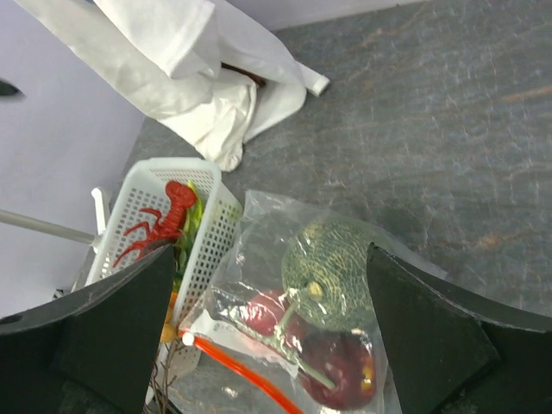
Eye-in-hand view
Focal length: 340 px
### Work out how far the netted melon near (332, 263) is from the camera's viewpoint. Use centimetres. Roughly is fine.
32

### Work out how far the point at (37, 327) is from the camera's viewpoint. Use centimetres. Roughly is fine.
7

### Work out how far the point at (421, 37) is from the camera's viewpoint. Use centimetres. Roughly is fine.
47

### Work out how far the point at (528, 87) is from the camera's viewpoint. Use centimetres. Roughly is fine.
37

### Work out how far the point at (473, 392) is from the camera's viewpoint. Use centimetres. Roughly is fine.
7

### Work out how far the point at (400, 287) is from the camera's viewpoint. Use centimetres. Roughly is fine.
11

